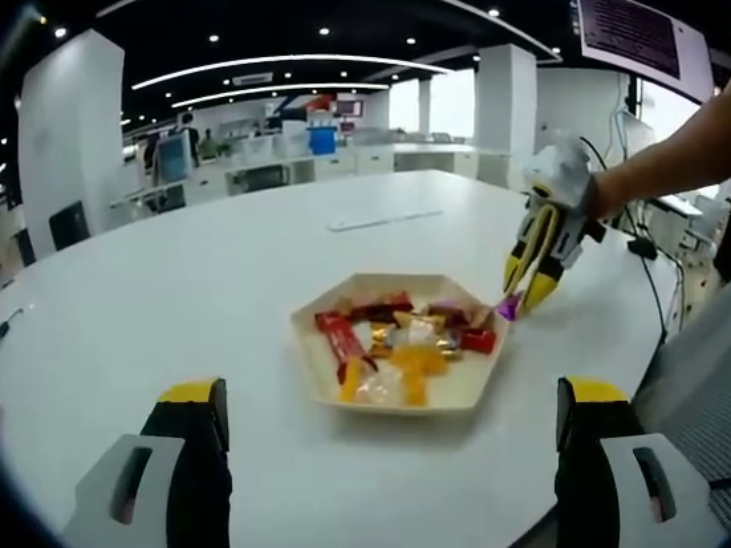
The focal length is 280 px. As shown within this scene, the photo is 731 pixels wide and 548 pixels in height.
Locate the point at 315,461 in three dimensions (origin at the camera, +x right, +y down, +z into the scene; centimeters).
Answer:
(-4.1, 14.2, 17.7)

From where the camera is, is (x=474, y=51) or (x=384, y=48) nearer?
(x=474, y=51)

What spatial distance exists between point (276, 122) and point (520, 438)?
6.329m

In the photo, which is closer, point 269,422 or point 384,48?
point 269,422

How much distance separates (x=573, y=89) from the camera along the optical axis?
10.196 feet

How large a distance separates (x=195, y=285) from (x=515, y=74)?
492.0 cm

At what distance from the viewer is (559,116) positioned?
360.7 cm

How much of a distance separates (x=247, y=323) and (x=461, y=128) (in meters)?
6.109

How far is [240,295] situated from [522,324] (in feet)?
1.258

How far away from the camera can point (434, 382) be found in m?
0.235

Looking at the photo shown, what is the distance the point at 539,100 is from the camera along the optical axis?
385.1 centimetres

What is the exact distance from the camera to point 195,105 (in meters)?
5.204

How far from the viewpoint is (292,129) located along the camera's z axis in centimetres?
225.8

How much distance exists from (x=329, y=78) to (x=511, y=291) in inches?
285.33

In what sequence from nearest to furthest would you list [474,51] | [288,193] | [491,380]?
[491,380], [288,193], [474,51]

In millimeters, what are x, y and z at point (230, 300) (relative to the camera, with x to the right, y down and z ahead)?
(-197, 40, 373)

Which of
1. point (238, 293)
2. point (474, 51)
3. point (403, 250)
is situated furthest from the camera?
point (474, 51)

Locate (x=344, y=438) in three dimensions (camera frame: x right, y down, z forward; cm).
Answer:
(-1.9, 13.1, 19.6)

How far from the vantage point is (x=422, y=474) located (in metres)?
0.163

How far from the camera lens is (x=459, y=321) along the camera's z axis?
0.285m

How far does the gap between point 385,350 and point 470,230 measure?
1.351ft

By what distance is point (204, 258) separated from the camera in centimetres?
50.4

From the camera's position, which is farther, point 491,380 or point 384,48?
point 384,48
